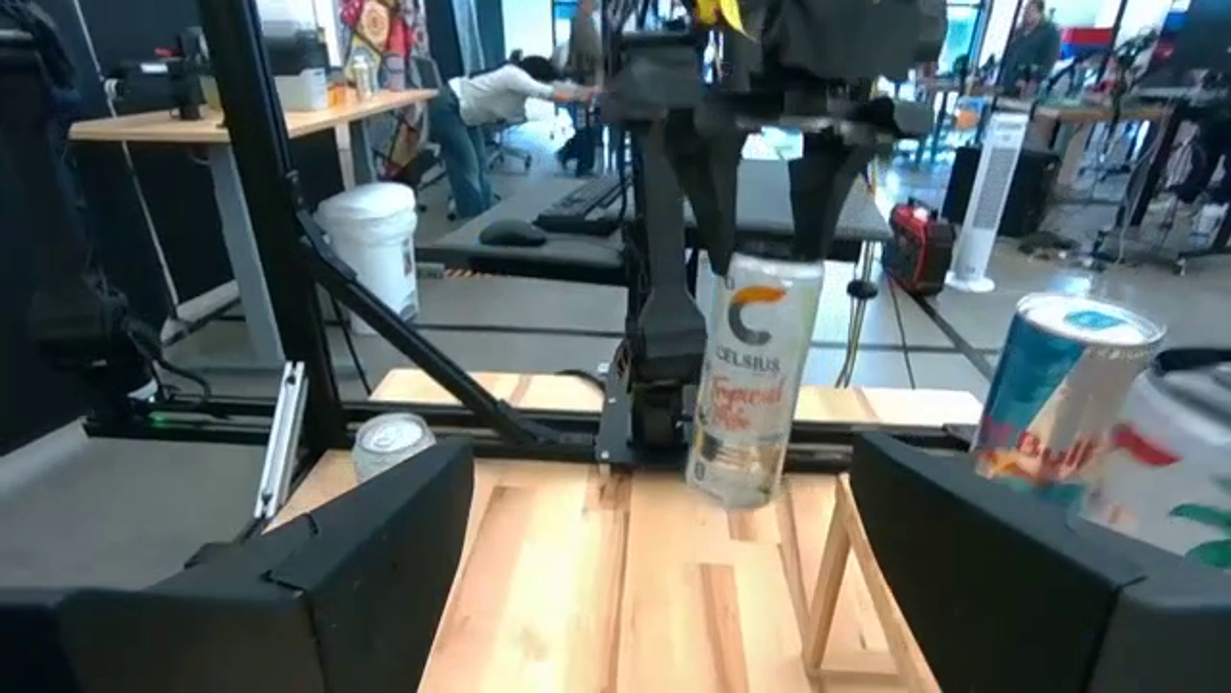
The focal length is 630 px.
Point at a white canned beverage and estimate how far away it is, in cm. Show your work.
Position in the image: (766, 297)
Opposite edges: (703, 373), (798, 389)
Apparent span = √((798 − 703)² + (389 − 373)²) = 96 px
Actual span ≈ 5.5 cm
Distance from the camera = focal length × actual span ÷ apparent span = 630 × 5.5 ÷ 96 = 36.1 cm
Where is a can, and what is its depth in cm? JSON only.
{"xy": [1083, 343], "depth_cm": 24.9}
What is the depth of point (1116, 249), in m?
3.731
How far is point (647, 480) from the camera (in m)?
0.644
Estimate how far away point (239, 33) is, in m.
0.499
